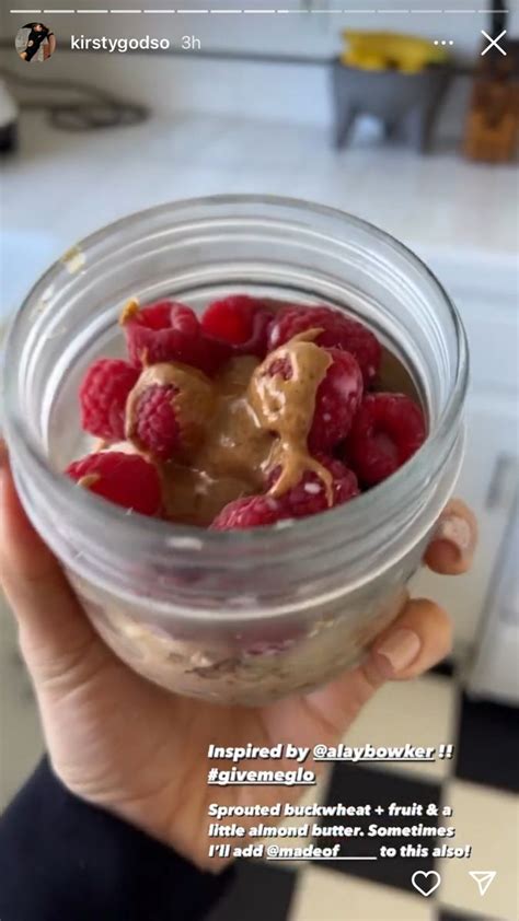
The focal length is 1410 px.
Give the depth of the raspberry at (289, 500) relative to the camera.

10.2 in

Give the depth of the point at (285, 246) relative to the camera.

12.4 in

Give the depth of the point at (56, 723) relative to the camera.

13.7 in

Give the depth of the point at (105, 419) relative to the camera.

11.3 in

